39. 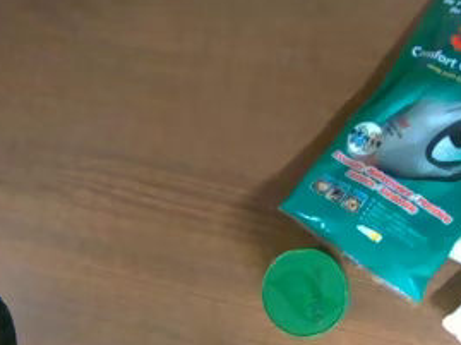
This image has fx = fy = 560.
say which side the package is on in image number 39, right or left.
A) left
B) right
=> B
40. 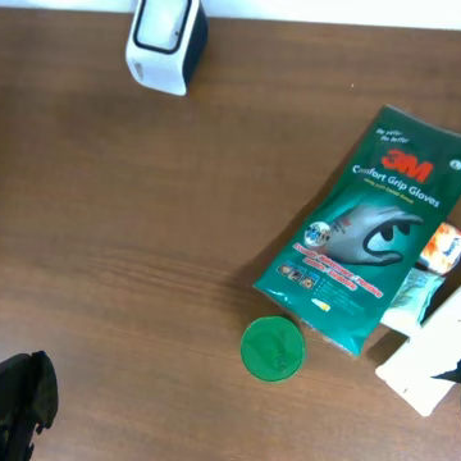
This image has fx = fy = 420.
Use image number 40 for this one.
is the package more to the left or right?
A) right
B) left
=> A
